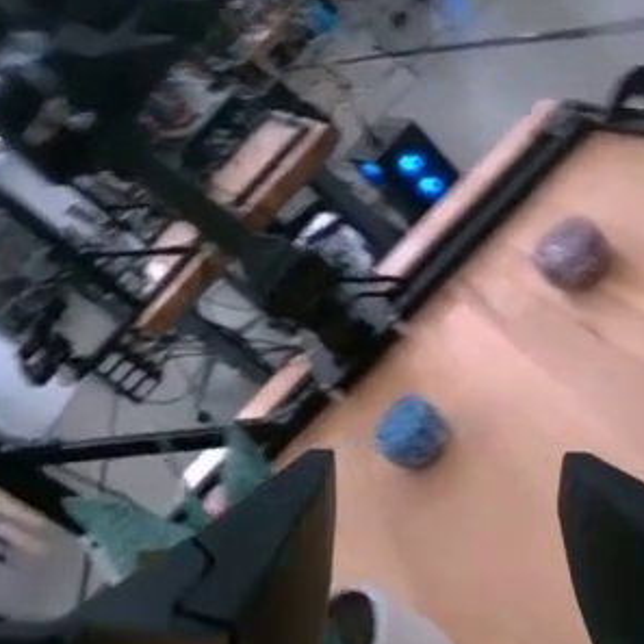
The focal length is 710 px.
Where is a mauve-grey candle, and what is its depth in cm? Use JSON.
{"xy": [575, 252], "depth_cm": 58.9}
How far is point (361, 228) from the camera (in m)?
2.13
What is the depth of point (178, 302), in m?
2.03
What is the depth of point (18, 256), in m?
5.13
